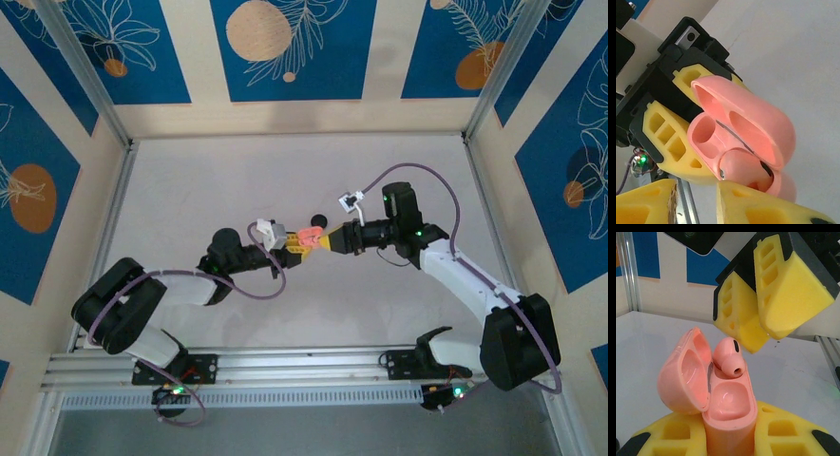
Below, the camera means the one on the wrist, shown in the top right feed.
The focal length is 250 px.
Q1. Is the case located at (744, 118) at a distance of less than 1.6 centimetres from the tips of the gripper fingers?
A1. no

